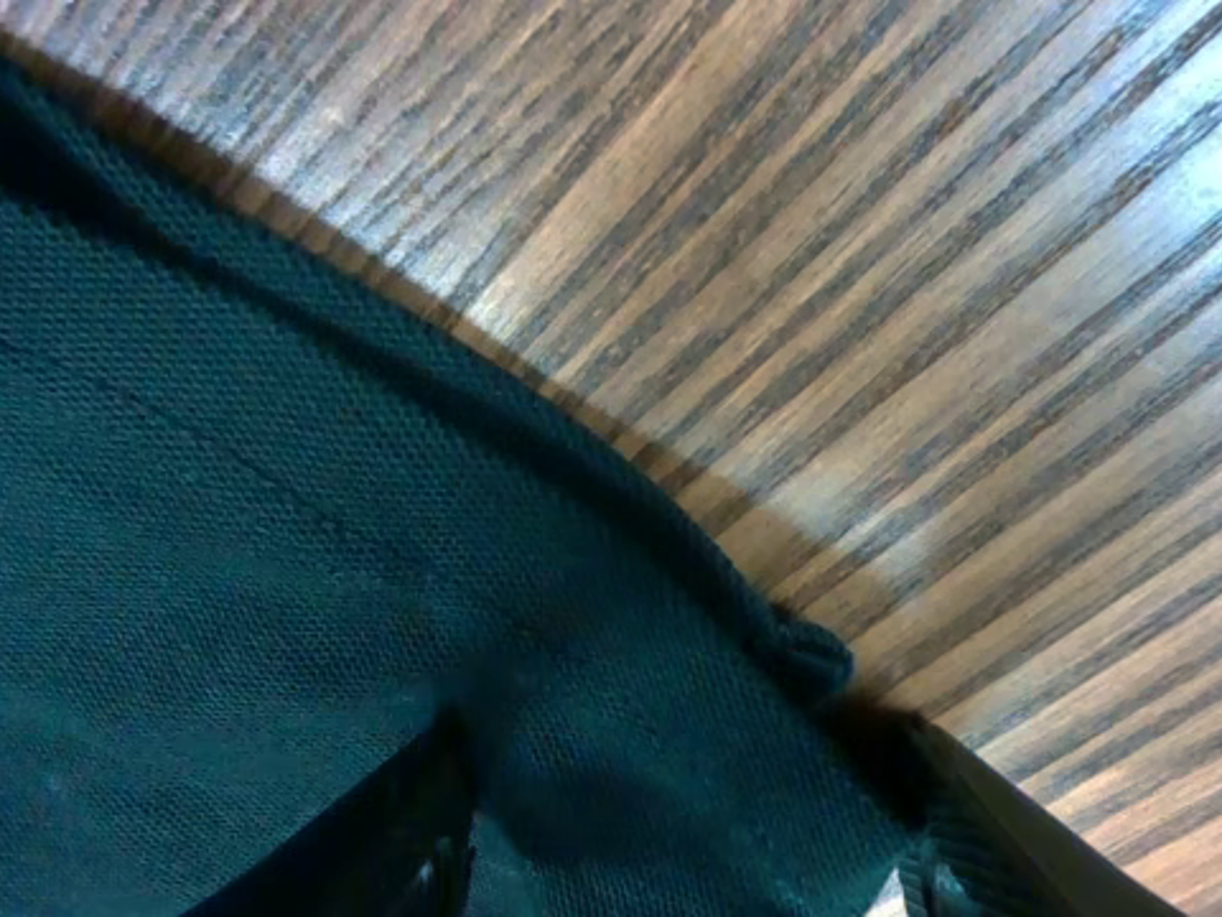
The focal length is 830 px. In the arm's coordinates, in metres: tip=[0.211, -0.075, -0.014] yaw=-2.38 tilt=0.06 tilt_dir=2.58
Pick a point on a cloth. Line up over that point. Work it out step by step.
Cloth: at (266, 538)
Going straight down, the gripper lands at: (695, 759)
Gap right in the picture ≈ -0.042 m
Gap up in the picture ≈ 0.032 m
Picture right, in the arm's axes = (cos(yaw), sin(yaw)) = (cos(-2.38), sin(-2.38)) = (-0.724, -0.690)
Picture up, in the arm's axes = (-sin(yaw), cos(yaw)) = (0.690, -0.724)
Move = gap right × picture right + gap up × picture up = -0.042 × (-0.724, -0.690) + 0.032 × (0.690, -0.724) = (0.052, 0.006) m
Target = tip + move = (0.211, -0.075) + (0.052, 0.006) = (0.263, -0.069) m
Length of the move = √(0.052² + 0.006²) = 0.052 m
Lined up to begin with (within 0.02 m)? 0.052 ≥ 0.02, so no
